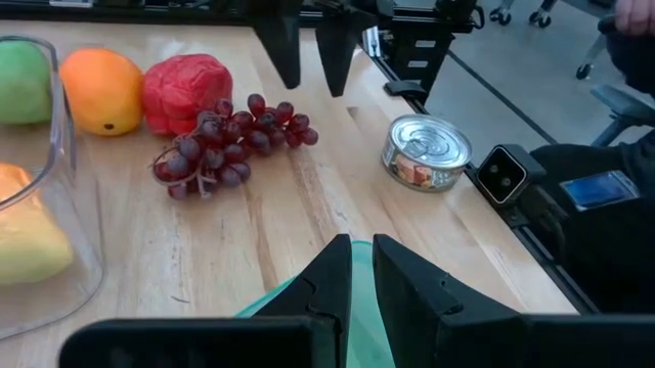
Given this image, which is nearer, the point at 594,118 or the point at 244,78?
the point at 244,78

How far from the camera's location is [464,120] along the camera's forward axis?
2.162 metres

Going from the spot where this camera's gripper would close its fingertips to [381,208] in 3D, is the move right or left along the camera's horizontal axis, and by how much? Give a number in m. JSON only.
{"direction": "right", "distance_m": 0.038}

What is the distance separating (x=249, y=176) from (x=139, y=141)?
116mm

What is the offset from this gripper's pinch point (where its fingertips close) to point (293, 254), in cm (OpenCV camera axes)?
(-3.9, 3.3, 15.2)

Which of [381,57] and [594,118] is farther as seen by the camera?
[594,118]

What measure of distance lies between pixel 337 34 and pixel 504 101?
251.7 centimetres

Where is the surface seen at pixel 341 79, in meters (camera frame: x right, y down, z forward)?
(0.010, -0.101, 0.307)

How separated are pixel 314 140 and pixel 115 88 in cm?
18.3

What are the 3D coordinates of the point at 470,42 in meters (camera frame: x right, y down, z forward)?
(1.341, -1.395, 3.153)

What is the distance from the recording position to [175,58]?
12.37 inches

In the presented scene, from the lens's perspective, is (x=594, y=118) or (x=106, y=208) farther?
(x=594, y=118)

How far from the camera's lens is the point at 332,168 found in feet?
1.108

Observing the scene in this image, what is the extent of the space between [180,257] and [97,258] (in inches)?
2.19

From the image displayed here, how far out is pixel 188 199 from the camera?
0.281 metres

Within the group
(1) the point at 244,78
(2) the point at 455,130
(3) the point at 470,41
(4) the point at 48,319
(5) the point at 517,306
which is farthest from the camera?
(3) the point at 470,41

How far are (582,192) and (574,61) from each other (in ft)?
11.430

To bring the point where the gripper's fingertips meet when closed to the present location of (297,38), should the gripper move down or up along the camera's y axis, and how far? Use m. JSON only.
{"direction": "up", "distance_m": 0.137}

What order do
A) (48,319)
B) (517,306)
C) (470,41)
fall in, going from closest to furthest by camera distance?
(48,319), (517,306), (470,41)

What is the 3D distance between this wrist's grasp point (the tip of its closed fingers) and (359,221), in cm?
18.6

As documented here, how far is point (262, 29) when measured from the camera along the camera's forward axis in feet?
0.869

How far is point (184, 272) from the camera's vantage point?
9.31 inches

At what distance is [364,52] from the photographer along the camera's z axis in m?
0.551

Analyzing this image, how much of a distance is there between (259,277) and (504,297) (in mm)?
193

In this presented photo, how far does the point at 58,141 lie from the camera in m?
0.166

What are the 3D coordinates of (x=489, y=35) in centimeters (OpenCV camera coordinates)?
(164.1, -157.2, 338.4)

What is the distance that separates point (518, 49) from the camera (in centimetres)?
322.4
